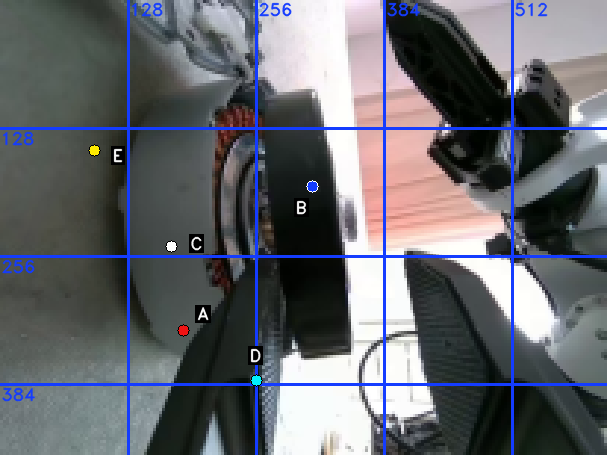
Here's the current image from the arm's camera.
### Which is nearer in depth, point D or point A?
Looks like point D.

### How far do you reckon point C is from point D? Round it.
Approximately 4 cm.

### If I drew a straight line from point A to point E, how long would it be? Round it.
Around 5 cm.

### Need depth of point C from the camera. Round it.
Approximately 9 cm.

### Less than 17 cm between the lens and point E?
yes

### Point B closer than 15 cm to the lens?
yes

